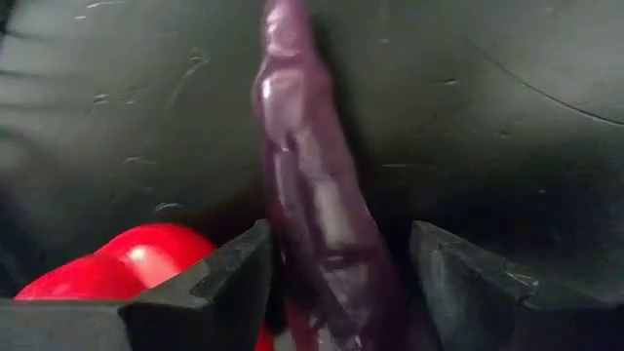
Give the distance from the end effector fingertips to the red pepper located at (127, 258). Measure in centimeters.
=> 7
Give the distance from the end effector fingertips to the purple eggplant located at (317, 195). Measure in centimeters.
=> 2
